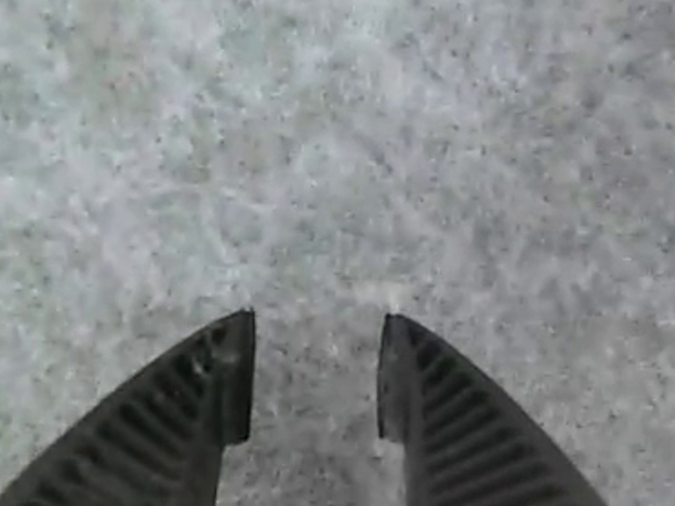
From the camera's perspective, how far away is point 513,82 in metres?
0.149

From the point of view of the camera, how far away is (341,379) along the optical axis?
141 millimetres

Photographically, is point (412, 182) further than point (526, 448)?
Yes

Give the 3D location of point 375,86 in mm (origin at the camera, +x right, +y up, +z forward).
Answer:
(7, 29, 144)

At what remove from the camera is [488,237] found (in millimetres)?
147

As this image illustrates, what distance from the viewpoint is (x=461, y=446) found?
0.335ft

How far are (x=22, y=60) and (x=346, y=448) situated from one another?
8.3 centimetres

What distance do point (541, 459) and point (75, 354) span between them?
0.075 m

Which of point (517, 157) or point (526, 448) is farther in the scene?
point (517, 157)

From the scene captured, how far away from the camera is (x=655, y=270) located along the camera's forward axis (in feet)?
0.502

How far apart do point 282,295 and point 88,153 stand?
0.040 metres

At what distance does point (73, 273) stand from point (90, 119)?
25 millimetres

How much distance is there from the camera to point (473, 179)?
146 millimetres

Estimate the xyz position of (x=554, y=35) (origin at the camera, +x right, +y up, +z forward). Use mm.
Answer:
(40, 40, 150)

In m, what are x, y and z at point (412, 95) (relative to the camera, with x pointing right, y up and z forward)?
(0.013, 0.028, 0.145)

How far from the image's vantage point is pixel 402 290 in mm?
143

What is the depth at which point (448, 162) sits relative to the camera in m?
0.146

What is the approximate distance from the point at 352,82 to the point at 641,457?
0.087 metres

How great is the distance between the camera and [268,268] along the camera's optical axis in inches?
5.49

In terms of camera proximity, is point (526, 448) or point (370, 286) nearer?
point (526, 448)

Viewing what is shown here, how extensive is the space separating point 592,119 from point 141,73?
0.082 meters
